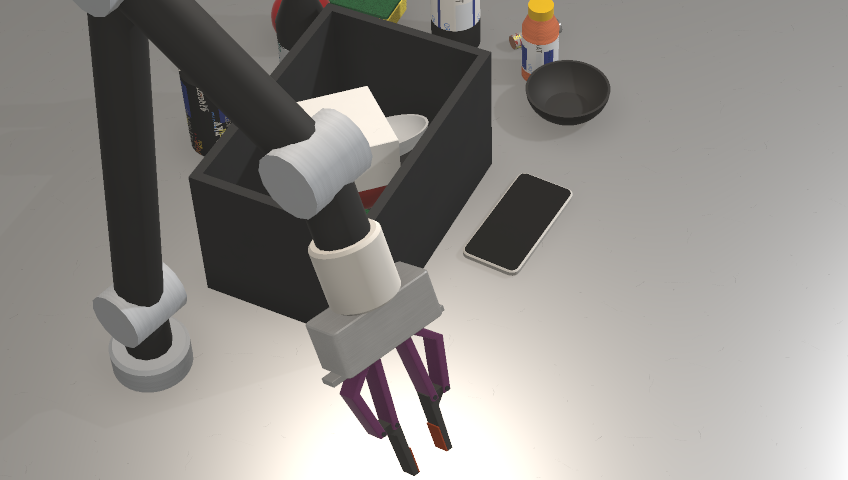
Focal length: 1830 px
Which sits in front relative to the camera, the surface at (231, 215) or the bowl at (567, 92)? -> The surface at (231, 215).
How much distance separates the camera from the surface at (691, 118)? Measure in feet. -> About 7.0 ft.
What is the distance between the camera and the phone at (517, 224)? Measure in feet. -> About 6.6 ft.
